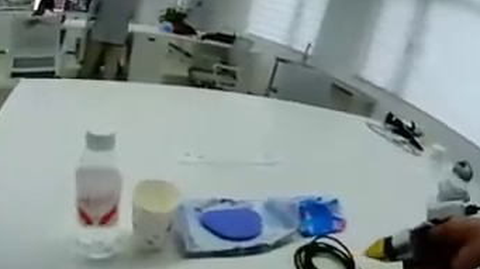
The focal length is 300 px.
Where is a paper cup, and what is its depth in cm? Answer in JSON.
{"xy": [154, 203], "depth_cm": 38.2}
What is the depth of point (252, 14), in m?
4.28
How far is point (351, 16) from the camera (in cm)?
273.9
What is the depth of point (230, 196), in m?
0.58
